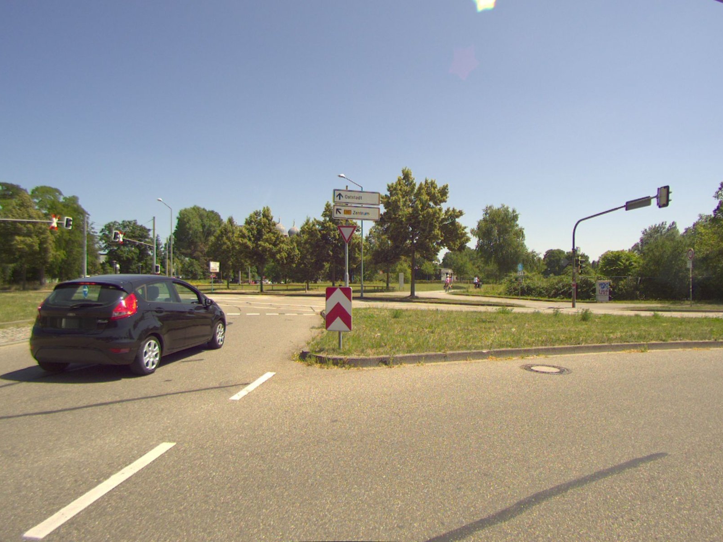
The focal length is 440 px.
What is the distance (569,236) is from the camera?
94.9 ft

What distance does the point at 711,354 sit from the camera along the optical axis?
28.9 ft

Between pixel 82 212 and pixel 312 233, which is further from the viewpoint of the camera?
pixel 82 212

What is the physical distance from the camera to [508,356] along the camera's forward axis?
811 centimetres

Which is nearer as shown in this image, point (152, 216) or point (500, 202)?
point (152, 216)

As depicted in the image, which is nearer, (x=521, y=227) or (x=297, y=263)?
(x=297, y=263)

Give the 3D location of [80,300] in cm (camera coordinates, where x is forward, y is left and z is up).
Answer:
(564, 362, -36)

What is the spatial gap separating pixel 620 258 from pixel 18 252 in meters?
65.5

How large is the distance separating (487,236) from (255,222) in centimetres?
3155

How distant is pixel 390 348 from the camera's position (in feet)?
25.7

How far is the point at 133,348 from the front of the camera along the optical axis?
20.2 ft

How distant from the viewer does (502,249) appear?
199 feet

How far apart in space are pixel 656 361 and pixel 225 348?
787 centimetres

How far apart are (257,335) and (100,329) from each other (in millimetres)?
4898

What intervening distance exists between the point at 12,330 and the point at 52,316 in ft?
1.56

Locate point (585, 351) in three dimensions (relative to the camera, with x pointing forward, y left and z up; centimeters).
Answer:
(895, -444, -153)

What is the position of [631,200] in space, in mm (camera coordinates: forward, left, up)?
(23884, -14224, 3572)

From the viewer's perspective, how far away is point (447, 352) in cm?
801

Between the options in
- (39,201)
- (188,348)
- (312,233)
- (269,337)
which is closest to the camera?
(188,348)

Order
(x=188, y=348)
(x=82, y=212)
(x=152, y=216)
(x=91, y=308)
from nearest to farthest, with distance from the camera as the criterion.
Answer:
1. (x=91, y=308)
2. (x=188, y=348)
3. (x=152, y=216)
4. (x=82, y=212)

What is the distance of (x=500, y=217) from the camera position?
6129 centimetres

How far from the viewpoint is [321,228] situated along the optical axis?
42.2m

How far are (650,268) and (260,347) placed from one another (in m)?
35.5
